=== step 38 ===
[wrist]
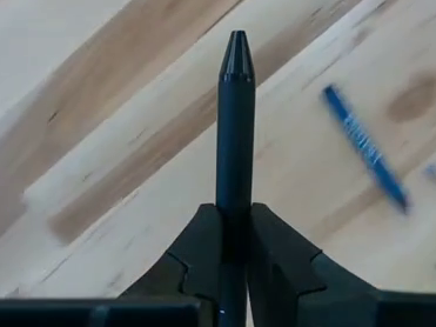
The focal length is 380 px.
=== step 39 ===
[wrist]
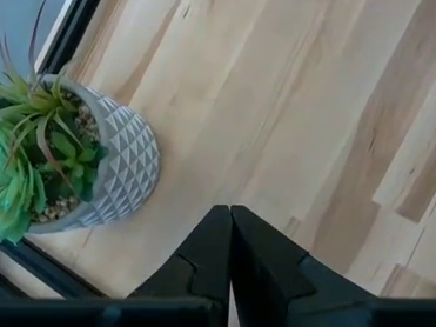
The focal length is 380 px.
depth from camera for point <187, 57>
16.3 inches.

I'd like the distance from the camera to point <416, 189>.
13.9 inches.

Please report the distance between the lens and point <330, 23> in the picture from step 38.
8.9 inches.

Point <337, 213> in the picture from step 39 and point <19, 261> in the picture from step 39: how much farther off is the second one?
2.6 inches.

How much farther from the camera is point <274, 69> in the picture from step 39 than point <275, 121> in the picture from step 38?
6.3 inches.

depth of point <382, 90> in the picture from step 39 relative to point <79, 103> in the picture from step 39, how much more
2.3 inches.

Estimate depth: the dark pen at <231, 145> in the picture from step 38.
3.8 inches.

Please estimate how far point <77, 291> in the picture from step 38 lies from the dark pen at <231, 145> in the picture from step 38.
7.7 inches.

